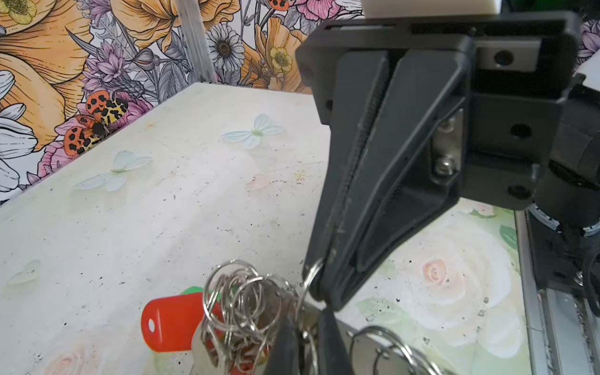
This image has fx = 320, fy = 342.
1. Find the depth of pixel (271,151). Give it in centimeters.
54.5 centimeters.
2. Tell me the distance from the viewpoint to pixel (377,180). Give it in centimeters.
9.4 centimeters.
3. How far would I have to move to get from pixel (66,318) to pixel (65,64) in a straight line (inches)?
17.5 inches.
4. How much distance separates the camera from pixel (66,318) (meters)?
0.361 meters.
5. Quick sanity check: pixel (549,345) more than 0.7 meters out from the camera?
No.
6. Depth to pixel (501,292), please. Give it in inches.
12.7 inches.
